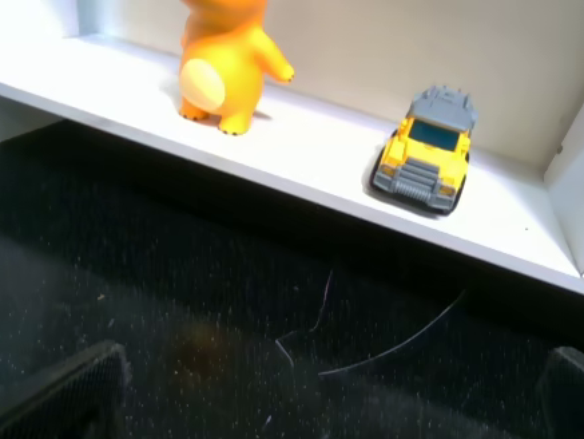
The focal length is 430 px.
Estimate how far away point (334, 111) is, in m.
0.44
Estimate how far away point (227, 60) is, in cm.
31.5
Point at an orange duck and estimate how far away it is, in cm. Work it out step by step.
Position in the image: (227, 67)
Endpoints: (179, 67), (292, 67)
Size in pixels = 292 - 179 = 113 px
True size ≈ 8.5 cm
Distance = focal length × true size / size in pixels = 430 × 8.5 / 113 = 32.3 cm
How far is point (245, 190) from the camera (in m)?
0.47
